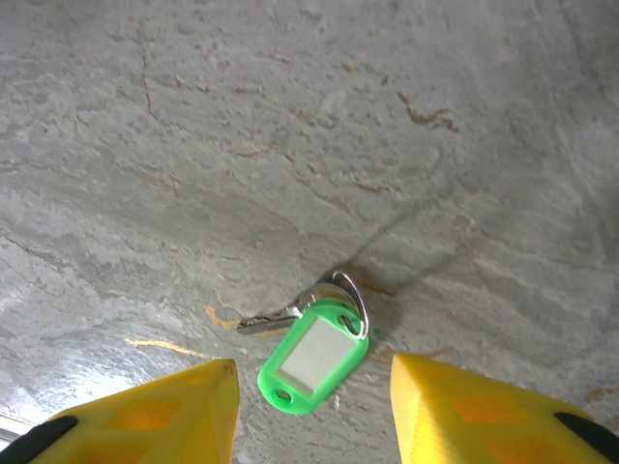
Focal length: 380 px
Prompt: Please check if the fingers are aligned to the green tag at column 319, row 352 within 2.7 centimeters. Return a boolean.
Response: True

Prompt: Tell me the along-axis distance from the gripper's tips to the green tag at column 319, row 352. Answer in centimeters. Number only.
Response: 2.0

